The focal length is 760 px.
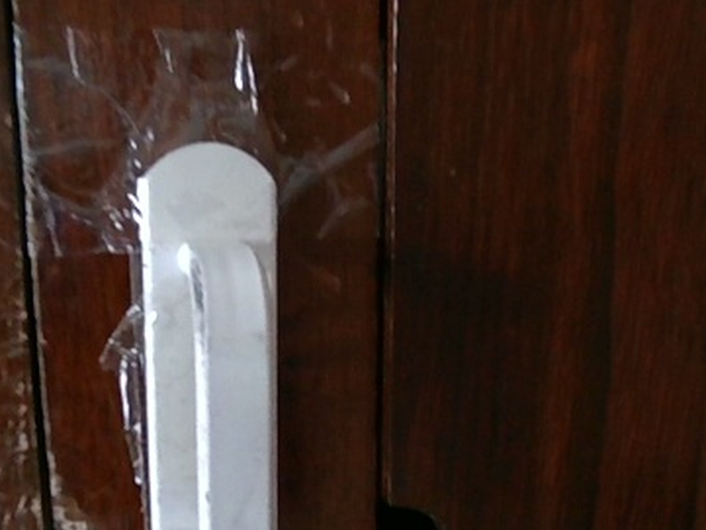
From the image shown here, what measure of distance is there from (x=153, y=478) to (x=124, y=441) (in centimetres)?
1.1

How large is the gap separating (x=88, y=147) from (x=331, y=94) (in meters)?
0.055

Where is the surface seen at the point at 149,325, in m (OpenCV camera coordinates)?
(-0.045, 0.013, 0.164)

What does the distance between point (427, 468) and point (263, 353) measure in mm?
69

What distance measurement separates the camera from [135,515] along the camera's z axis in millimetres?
173

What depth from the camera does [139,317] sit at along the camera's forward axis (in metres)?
0.167

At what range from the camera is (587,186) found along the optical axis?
20.6cm

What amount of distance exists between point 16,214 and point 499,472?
0.457 ft

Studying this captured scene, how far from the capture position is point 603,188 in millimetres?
207

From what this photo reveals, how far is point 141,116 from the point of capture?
0.540 feet

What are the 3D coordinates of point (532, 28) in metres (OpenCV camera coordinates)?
(0.044, -0.058, 0.194)

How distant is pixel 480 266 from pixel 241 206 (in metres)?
0.066

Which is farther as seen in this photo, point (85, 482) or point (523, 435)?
point (523, 435)

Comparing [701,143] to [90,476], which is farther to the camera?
[701,143]

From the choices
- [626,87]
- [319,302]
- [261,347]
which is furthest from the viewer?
[626,87]

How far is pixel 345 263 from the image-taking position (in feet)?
0.604

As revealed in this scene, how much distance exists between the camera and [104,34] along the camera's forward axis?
16.1cm

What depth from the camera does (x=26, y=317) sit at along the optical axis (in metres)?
0.161

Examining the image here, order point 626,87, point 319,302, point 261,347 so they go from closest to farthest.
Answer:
1. point 261,347
2. point 319,302
3. point 626,87

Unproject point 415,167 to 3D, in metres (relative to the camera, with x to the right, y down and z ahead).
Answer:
(0.015, -0.023, 0.188)

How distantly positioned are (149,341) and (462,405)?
85 mm

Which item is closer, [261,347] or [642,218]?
[261,347]

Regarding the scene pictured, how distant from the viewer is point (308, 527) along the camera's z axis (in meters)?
0.188
